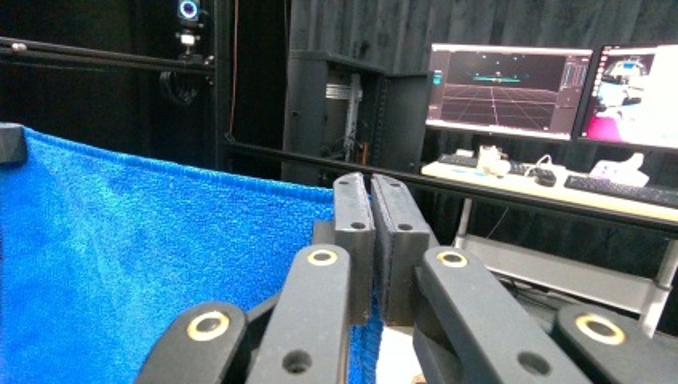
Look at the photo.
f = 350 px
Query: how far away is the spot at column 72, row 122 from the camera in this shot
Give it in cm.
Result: 112.4 cm from the camera.
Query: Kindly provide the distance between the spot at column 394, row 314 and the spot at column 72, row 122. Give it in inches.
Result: 54.6 in or so.
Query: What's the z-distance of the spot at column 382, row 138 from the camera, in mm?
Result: Roughly 2026 mm.
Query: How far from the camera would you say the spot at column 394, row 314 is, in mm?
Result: It's 82 mm away.
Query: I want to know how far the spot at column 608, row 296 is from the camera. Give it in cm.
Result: Its depth is about 141.2 cm.
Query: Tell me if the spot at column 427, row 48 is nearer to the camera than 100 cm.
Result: no
